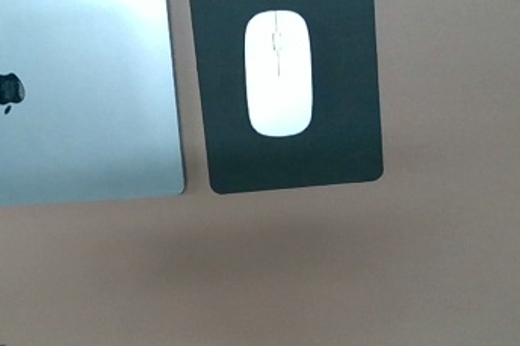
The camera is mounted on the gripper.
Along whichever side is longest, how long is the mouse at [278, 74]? Best guess, 115 mm.
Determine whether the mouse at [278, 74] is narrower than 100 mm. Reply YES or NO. YES.
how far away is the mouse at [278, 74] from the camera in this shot Roughly 537 mm from the viewpoint.
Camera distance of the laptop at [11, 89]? 543 mm from the camera.
